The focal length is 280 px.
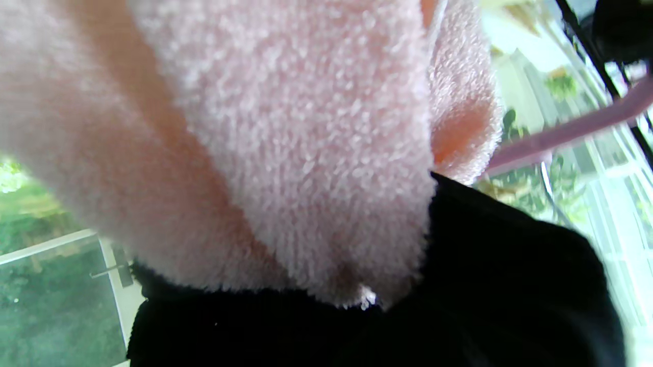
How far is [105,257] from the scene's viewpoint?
439 millimetres

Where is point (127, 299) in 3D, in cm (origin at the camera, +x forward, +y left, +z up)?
(43.0, 29.2, -17.8)

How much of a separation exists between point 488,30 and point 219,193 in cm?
80.5

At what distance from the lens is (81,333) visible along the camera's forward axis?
1.352 ft

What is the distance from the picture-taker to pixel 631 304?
24.01 inches

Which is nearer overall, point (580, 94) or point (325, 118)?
point (325, 118)

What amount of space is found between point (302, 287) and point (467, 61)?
0.295ft

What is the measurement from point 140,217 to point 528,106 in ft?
2.67

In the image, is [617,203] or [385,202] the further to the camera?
[617,203]

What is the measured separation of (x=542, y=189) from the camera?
0.64 m

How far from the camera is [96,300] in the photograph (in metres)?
0.42

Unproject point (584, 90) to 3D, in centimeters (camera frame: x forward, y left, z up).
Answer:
(69.3, -68.0, 23.9)

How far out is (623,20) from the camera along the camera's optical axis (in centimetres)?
9.6

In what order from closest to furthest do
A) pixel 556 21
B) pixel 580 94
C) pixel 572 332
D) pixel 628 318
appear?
pixel 572 332
pixel 628 318
pixel 580 94
pixel 556 21

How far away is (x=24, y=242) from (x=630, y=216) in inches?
47.29

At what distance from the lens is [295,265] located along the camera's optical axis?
0.207 feet

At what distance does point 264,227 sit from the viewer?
6.2 centimetres

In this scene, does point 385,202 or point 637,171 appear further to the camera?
point 637,171

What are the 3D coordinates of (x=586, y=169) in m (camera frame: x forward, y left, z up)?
(0.641, -0.631, 0.035)

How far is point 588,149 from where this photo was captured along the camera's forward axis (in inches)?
25.48

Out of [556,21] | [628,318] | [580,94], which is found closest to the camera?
[628,318]

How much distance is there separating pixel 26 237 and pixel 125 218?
1.808 feet

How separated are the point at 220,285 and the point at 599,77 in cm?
111.0
